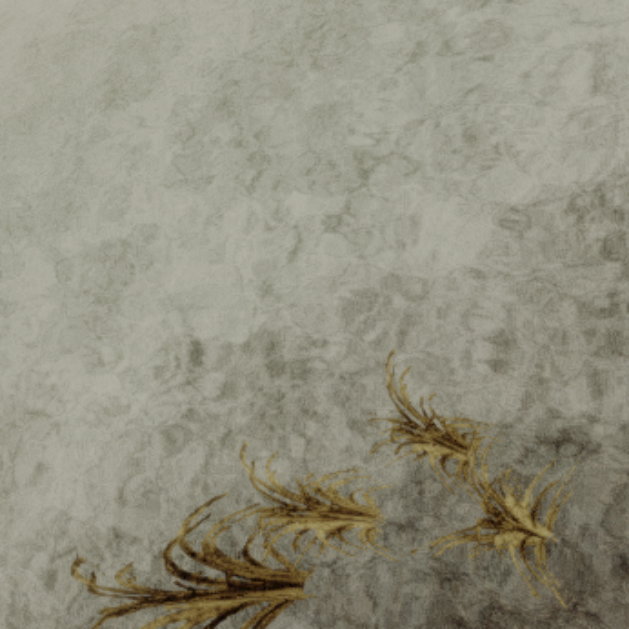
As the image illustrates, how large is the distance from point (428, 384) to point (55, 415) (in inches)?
154

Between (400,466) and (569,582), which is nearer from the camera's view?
(569,582)

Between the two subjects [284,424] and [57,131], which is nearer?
[284,424]

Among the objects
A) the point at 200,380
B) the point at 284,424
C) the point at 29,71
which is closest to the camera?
the point at 284,424

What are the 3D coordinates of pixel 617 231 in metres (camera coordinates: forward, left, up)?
(3.73, -2.07, 0.57)

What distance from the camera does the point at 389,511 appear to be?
3970 mm

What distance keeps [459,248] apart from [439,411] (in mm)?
1244

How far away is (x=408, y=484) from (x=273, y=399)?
1.34 m

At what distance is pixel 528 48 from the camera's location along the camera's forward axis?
4.60 meters

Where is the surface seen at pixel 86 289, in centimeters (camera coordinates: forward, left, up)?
(664, 244, 31)

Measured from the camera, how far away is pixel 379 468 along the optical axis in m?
4.12

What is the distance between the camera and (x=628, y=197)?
3.76 meters

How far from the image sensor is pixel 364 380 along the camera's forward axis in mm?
4412

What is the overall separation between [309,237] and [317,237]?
0.08 meters

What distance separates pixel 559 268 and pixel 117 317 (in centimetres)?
436

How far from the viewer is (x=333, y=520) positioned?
11.8 feet

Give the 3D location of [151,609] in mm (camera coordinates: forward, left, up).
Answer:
(4742, 1163, -2143)

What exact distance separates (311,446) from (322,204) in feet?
6.97

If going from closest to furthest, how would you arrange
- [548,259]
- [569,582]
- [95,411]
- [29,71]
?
[569,582] < [548,259] < [95,411] < [29,71]

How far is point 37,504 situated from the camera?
5.82m

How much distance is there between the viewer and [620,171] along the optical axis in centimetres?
384

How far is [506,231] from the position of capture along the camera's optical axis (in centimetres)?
418

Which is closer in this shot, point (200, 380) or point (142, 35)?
point (200, 380)
